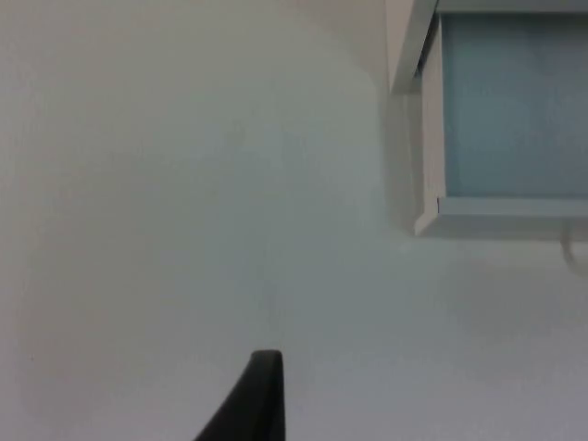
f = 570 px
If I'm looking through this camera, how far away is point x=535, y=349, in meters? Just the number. 0.398
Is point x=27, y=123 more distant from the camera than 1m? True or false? False
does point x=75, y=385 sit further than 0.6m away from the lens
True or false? False
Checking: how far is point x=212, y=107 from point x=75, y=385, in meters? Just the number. 0.239
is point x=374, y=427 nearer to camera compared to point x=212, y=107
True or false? True
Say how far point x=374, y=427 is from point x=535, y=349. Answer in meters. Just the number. 0.126
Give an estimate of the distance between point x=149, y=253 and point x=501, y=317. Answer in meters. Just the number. 0.263
